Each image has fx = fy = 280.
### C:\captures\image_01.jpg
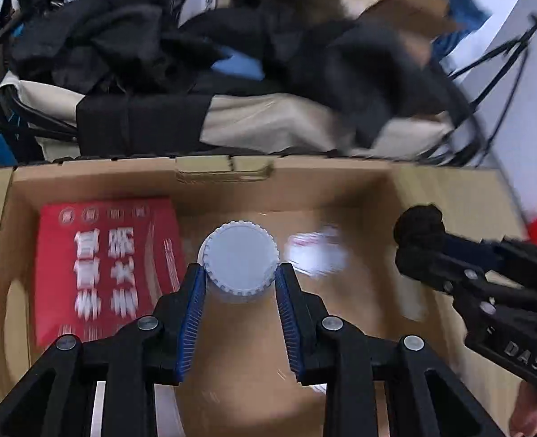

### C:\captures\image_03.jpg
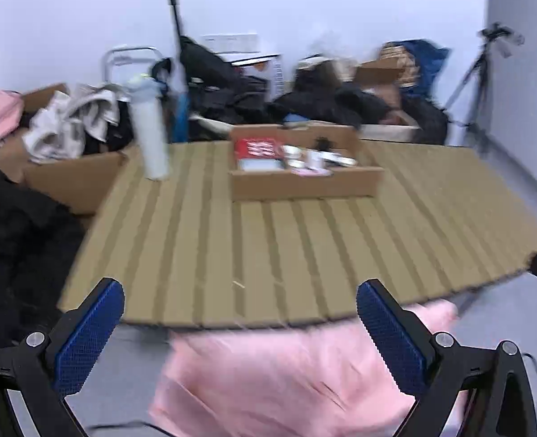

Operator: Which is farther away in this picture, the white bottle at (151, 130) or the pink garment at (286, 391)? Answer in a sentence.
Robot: Of the white bottle at (151, 130) and the pink garment at (286, 391), the more distant from the viewpoint is the white bottle.
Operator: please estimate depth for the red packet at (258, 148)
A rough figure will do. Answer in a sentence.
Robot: The estimated depth of the red packet at (258, 148) from the camera is 626 millimetres.
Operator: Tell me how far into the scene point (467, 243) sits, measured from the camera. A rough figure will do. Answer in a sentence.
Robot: The z-distance from the camera to point (467, 243) is 478 millimetres.
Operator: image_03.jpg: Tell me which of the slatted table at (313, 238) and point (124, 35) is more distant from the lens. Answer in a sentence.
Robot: Seen from the camera, of the slatted table at (313, 238) and point (124, 35) the further one is point (124, 35).
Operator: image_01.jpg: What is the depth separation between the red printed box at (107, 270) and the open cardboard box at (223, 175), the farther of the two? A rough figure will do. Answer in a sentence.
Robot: Taking the red printed box at (107, 270) as the reference, the open cardboard box at (223, 175) is farther away by 38 millimetres.
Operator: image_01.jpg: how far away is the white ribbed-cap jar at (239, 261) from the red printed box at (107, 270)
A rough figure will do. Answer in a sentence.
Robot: The white ribbed-cap jar at (239, 261) lies at a distance from the red printed box at (107, 270) of about 100 millimetres.
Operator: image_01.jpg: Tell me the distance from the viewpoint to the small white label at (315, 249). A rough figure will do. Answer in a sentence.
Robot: The camera sees the small white label at (315, 249) at a depth of 250 millimetres.
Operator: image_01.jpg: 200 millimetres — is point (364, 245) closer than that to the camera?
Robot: nope
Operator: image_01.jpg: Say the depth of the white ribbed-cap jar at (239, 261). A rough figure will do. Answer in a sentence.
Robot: In camera coordinates, the white ribbed-cap jar at (239, 261) has a depth of 115 millimetres.
